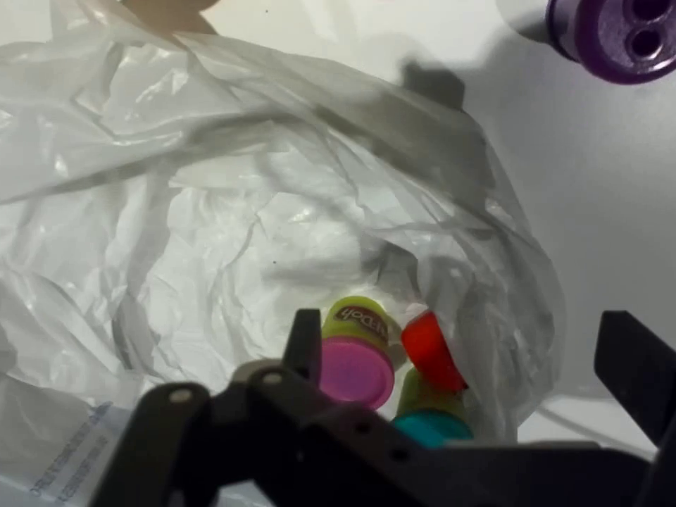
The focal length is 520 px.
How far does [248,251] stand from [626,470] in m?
0.242

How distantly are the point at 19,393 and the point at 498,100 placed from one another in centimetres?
29.5

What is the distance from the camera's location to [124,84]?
0.625 ft

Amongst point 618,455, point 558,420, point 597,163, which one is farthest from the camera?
point 558,420

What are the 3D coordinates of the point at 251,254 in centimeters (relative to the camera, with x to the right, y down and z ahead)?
(-5.0, 0.1, 30.4)

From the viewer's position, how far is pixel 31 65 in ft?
0.662

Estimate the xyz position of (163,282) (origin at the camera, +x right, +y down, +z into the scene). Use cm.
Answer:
(-10.7, 1.8, 32.4)

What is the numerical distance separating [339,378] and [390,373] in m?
0.028

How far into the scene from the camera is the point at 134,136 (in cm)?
19.4

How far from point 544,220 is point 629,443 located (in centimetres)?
18.0

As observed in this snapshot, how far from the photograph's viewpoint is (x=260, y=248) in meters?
0.302

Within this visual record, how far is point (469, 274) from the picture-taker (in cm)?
22.5

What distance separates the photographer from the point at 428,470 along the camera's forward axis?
80 mm

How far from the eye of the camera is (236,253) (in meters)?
0.302

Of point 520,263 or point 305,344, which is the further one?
point 520,263

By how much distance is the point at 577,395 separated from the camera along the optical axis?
325 millimetres

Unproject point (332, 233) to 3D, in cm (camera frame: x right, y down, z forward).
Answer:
(-0.3, -1.1, 29.2)

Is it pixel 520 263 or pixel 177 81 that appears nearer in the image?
pixel 177 81

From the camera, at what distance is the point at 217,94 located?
19.3 centimetres

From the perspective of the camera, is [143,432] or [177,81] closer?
[143,432]

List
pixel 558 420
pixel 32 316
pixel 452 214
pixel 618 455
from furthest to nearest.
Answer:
pixel 558 420 > pixel 32 316 > pixel 452 214 > pixel 618 455

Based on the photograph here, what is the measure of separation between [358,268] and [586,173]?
132 mm

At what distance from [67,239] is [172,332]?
0.096 meters
